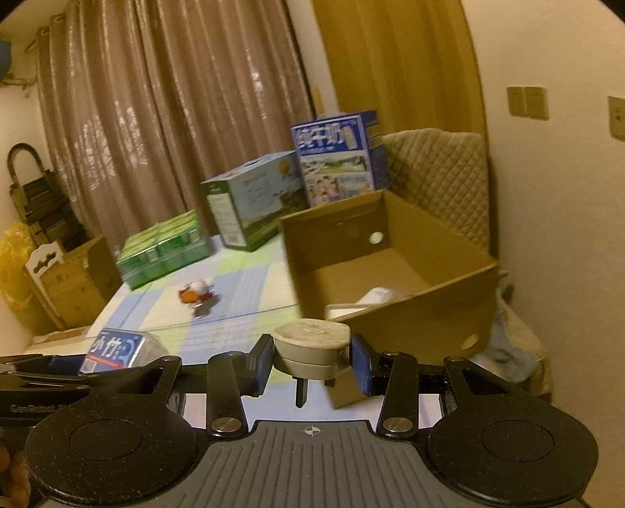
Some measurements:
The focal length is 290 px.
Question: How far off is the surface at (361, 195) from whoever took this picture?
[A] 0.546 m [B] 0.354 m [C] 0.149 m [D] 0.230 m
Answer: A

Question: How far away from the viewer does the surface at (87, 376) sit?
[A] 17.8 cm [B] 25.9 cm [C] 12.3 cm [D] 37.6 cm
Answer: C

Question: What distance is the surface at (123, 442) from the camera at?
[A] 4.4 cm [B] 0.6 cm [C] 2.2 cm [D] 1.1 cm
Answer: A

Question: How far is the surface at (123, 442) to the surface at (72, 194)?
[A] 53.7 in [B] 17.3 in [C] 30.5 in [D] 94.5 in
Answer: D

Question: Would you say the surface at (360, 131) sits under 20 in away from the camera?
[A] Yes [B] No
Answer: B

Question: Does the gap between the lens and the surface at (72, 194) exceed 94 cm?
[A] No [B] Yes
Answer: B

